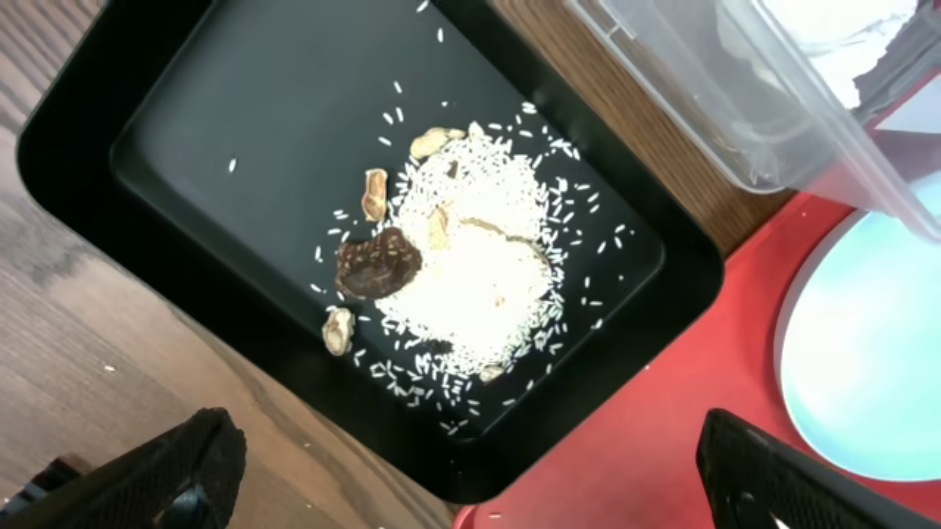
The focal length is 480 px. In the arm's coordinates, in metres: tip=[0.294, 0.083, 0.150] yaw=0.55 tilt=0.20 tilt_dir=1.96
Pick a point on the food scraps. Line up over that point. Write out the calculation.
Food scraps: pixel (471, 279)
Spot straight below the gripper: (460, 256)
Error right in the picture ≈ 0.006 m
Error up in the picture ≈ -0.013 m
Picture right, in the arm's axes = (cos(yaw), sin(yaw)) = (cos(0.55), sin(0.55)) = (0.853, 0.523)
Picture up, in the arm's axes = (-sin(yaw), cos(yaw)) = (-0.523, 0.853)
Move = error right × picture right + error up × picture up = 0.006 × (0.853, 0.523) + (-0.013) × (-0.523, 0.853) = (0.012, -0.008) m
Target = tip + move = (0.294, 0.083) + (0.012, -0.008) = (0.306, 0.075) m
Length of the move = √(0.012² + (-0.008)²) = 0.014 m
Lined up before moving (within 0.02 m)? 0.014 < 0.02, so yes
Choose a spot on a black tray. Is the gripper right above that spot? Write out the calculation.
Black tray: pixel (221, 132)
Spot straight below the gripper: (460, 256)
Error right in the picture ≈ -0.116 m
Error up in the picture ≈ 0.060 m
Picture right, in the arm's axes = (cos(yaw), sin(yaw)) = (cos(0.55), sin(0.55)) = (0.853, 0.523)
Picture up, in the arm's axes = (-sin(yaw), cos(yaw)) = (-0.523, 0.853)
Move = error right × picture right + error up × picture up = -0.116 × (0.853, 0.523) + 0.060 × (-0.523, 0.853) = (-0.130, -0.009) m
Target = tip + move = (0.294, 0.083) + (-0.130, -0.009) = (0.164, 0.074) m
Length of the move = √((-0.130)² + (-0.009)²) = 0.130 m
Lined up (within 0.02 m)? 0.130 ≥ 0.02, so no
